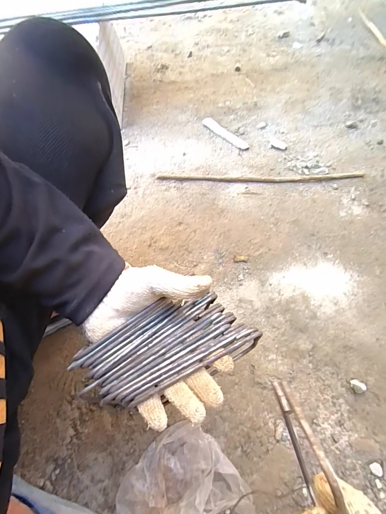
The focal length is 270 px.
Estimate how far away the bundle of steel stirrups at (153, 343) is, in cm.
26.8
